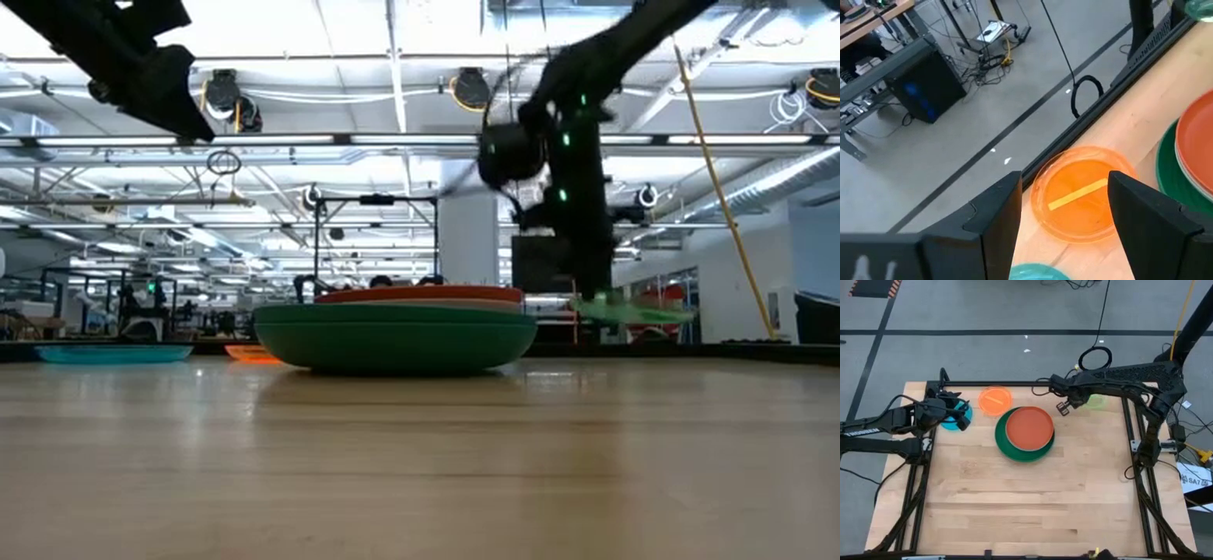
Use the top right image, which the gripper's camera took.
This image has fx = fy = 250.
In the gripper's camera frame, the direction toward the orange plate located at (1078, 203) is down.
Seen from the wrist camera, the orange plate located at (1078, 203) is offset from the fingertips by 4.1 centimeters to the right.
Along where the gripper points, the separation between its tips and the orange plate located at (1078, 203) is 21.2 centimeters.
